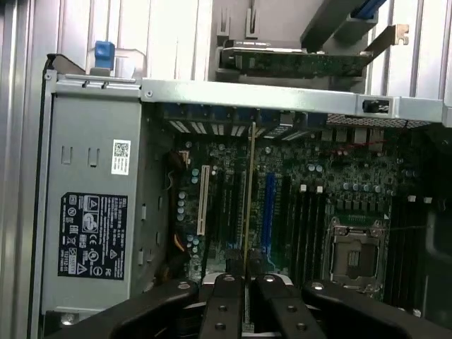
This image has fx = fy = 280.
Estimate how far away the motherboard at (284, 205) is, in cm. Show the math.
True size ≈ 27.5 cm
Edge pixels: (177, 197), (390, 214)
Size in pixels = sqrt((390 - 177)^2 + (214 - 197)^2) = 214 px
Distance = focal length * true size / size in pixels = 280 * 27.5 / 214 = 36.0 cm
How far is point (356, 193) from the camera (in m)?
0.356
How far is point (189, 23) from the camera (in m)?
0.365
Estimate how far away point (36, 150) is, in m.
0.360
